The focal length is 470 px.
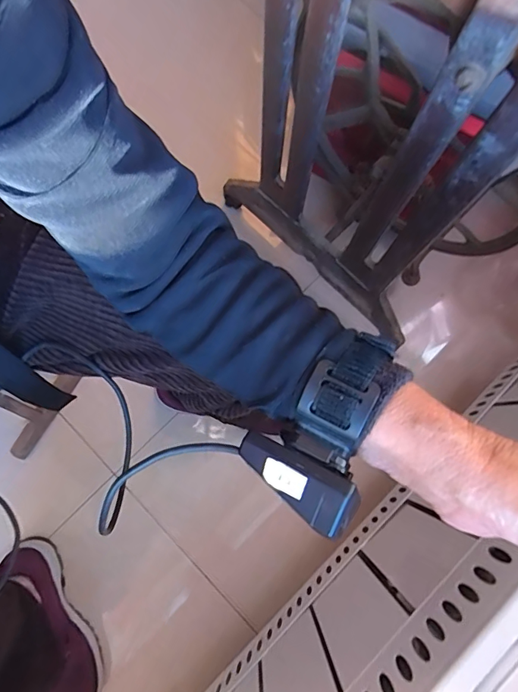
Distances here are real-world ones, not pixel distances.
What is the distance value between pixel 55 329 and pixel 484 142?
1.234ft

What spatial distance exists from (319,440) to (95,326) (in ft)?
0.733

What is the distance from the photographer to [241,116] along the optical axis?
56.72 inches

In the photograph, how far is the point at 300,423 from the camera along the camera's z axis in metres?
0.260

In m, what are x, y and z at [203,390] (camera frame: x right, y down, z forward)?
(-0.043, 0.034, 0.359)

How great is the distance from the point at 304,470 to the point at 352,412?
0.044m

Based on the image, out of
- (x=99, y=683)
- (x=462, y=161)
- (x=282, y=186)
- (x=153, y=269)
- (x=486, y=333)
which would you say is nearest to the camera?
(x=153, y=269)

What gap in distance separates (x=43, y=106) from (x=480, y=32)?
0.246 metres

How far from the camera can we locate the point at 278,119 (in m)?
0.515

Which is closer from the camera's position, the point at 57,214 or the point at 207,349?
the point at 57,214

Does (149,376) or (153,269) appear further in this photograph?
(149,376)

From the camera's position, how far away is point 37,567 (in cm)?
67.5

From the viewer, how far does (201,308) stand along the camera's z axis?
0.905 feet

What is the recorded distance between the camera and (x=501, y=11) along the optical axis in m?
0.252

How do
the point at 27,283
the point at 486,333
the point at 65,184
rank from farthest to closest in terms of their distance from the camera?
the point at 486,333, the point at 27,283, the point at 65,184

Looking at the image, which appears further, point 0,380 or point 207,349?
point 0,380

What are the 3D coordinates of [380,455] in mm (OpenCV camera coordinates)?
(64, 57, 247)

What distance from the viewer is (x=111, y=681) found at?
71.2cm

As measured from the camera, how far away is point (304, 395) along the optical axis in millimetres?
249

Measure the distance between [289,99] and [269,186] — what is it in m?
0.187

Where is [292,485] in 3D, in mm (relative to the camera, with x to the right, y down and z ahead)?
(18, 74, 251)

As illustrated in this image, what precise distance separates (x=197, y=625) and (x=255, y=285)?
70.2 cm

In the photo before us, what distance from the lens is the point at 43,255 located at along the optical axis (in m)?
0.387
